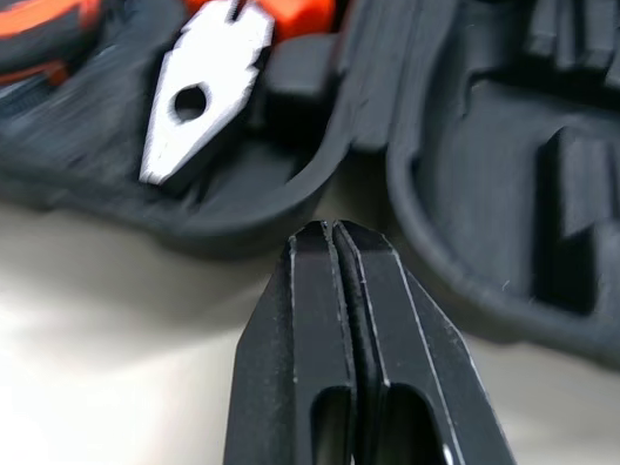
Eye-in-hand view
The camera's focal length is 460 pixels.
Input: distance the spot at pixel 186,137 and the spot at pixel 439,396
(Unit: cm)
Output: About 7.0 cm.
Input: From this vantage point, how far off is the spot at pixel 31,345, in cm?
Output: About 10.5 cm.
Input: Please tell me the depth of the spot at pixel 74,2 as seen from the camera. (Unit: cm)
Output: About 10.2 cm.
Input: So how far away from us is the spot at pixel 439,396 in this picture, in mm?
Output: About 56 mm.
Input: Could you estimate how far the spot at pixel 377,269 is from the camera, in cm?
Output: About 7.0 cm.
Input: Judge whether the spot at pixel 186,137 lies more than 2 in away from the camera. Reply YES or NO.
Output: YES.
